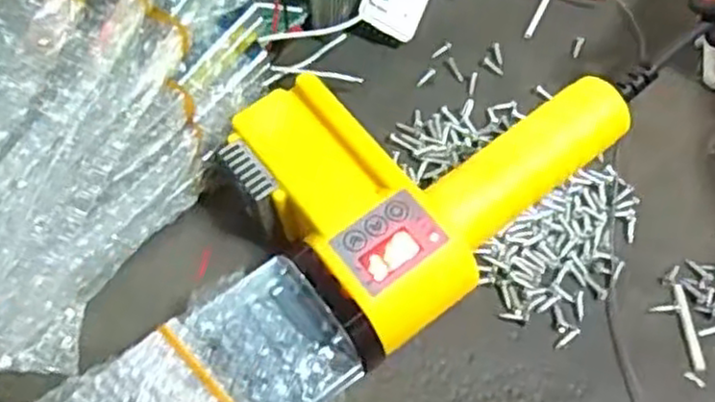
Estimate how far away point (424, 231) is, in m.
0.293
